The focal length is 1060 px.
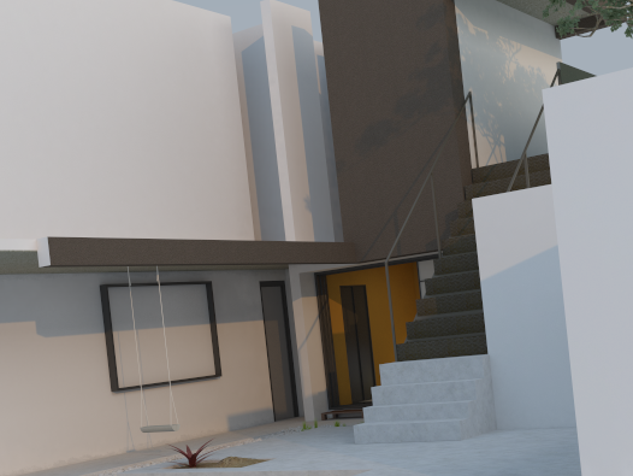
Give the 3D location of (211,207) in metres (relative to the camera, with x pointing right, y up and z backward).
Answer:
(-1.44, 0.40, -14.56)

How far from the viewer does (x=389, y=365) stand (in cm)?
1075

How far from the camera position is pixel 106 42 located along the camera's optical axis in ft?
43.9

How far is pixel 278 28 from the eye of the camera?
1504cm

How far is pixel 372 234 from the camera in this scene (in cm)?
1358

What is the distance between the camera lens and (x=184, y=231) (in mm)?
14041

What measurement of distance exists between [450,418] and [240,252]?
10.5 ft

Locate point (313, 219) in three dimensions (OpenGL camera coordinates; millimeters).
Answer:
(-46, 247, -15084)

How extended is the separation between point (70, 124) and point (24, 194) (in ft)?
3.87

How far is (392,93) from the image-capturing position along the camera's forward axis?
13.5 m

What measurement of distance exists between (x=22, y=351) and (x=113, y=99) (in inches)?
139

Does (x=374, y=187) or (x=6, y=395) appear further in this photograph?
(x=374, y=187)

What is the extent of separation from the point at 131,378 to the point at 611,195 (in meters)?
8.39

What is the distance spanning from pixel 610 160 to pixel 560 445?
3633mm

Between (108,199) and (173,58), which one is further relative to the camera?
(173,58)

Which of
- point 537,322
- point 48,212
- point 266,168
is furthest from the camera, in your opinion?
point 266,168

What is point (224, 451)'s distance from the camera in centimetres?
1088

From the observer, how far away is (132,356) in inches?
507

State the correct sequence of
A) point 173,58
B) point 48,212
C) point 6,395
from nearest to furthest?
1. point 6,395
2. point 48,212
3. point 173,58

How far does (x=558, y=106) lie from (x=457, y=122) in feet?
24.1

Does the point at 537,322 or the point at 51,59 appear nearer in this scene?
the point at 537,322

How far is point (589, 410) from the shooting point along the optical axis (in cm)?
558

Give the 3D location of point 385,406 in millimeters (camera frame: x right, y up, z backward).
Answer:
(678, -1643, -10309)
